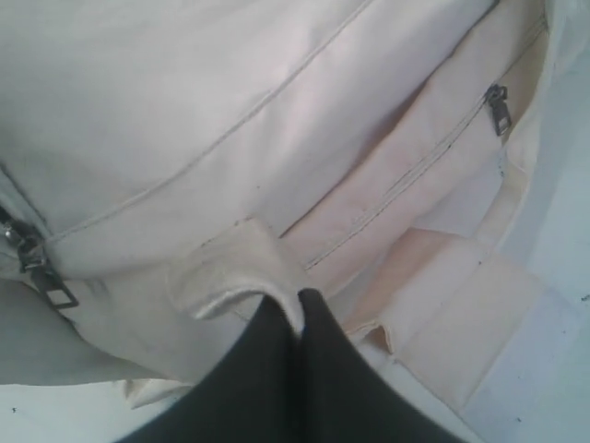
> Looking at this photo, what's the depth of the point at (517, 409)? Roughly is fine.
30 cm
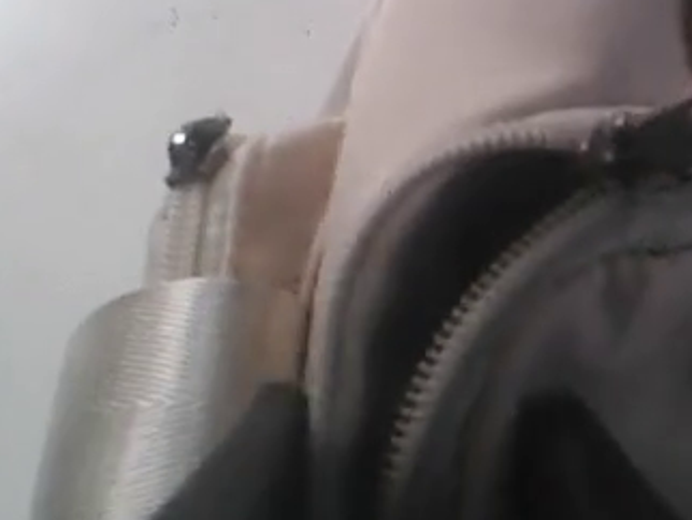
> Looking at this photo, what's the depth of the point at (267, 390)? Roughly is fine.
12 cm
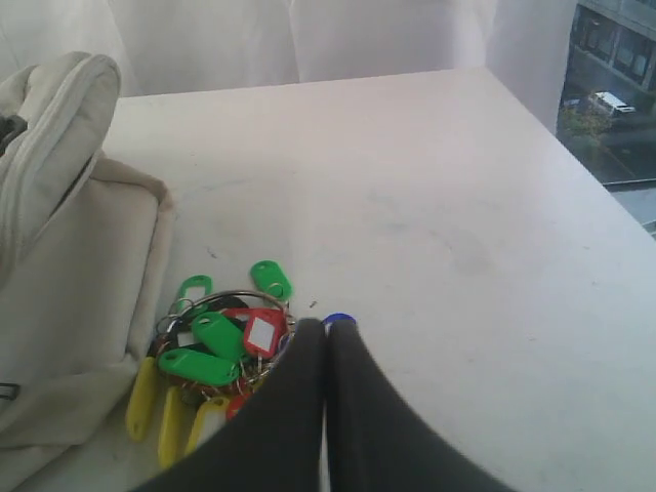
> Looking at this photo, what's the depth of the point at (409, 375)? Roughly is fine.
30 cm
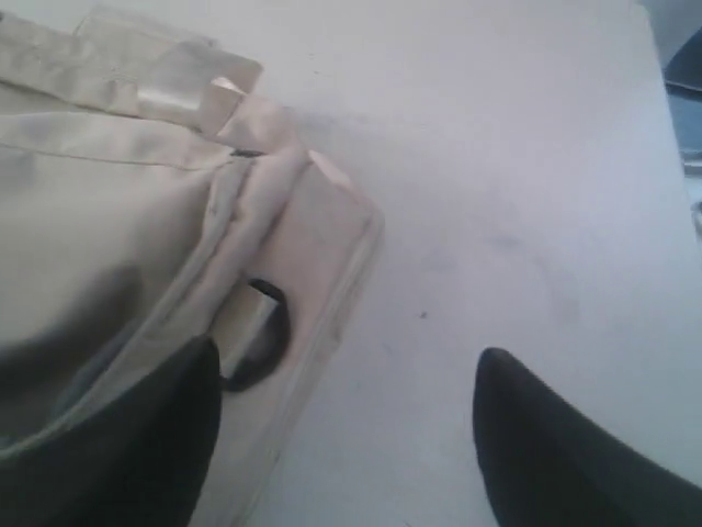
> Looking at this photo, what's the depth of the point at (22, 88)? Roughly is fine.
35 cm
